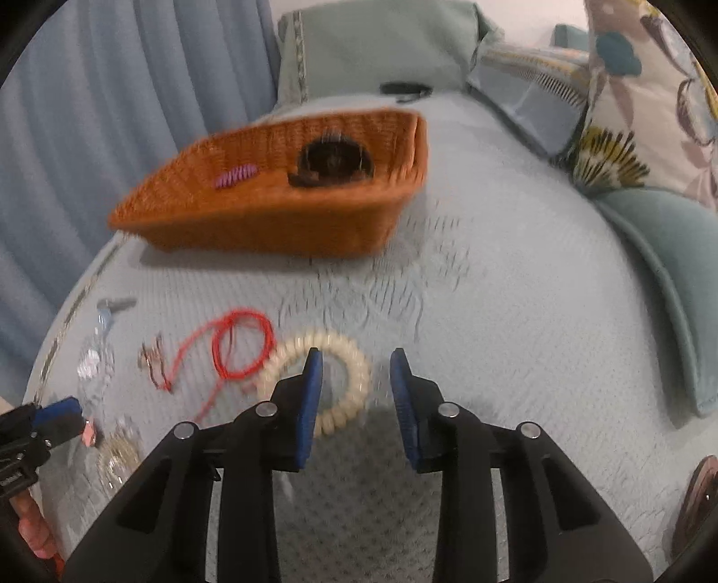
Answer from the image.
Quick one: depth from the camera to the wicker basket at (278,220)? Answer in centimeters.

14.5 cm

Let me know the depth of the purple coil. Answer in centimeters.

26.0 cm

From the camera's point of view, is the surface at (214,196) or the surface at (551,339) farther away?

the surface at (214,196)

